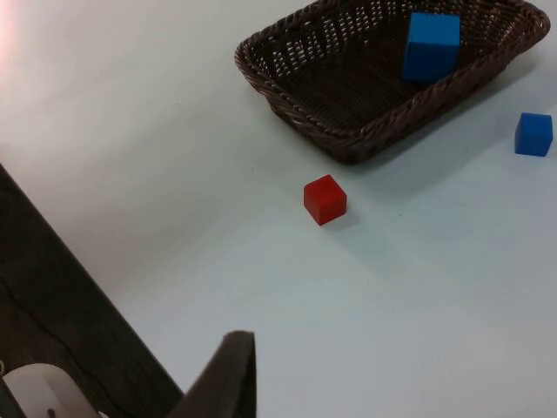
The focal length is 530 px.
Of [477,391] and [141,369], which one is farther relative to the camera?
[141,369]

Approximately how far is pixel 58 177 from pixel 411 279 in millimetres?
364

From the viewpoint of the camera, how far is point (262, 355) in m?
0.411

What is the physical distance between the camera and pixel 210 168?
0.541 m

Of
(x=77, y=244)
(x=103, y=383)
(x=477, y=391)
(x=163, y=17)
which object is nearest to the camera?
(x=477, y=391)

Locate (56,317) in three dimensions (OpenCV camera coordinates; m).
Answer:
(-0.551, 0.232, 1.331)

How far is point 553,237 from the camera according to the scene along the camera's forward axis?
1.515 ft

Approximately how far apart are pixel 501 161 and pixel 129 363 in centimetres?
98.4

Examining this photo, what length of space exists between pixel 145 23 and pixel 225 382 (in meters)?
0.710

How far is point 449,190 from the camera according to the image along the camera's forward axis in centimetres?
50.3

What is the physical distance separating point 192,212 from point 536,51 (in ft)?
1.451

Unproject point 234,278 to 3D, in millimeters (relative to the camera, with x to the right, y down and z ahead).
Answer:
(-37, 47, 457)

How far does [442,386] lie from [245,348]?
323mm

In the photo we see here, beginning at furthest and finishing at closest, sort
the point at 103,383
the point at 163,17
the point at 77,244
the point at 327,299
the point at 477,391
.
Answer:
1. the point at 103,383
2. the point at 163,17
3. the point at 77,244
4. the point at 327,299
5. the point at 477,391

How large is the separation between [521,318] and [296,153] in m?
0.259

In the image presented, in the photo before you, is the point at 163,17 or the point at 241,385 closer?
the point at 241,385

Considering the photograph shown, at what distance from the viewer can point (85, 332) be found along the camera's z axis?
1.297 m

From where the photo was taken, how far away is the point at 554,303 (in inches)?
16.66

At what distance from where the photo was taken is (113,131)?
58.6cm

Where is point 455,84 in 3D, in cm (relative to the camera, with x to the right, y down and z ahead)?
(16.6, -13.1, 50.0)

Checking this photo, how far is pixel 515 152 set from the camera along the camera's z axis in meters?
0.526

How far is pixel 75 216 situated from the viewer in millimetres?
513

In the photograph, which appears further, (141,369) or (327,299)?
(141,369)
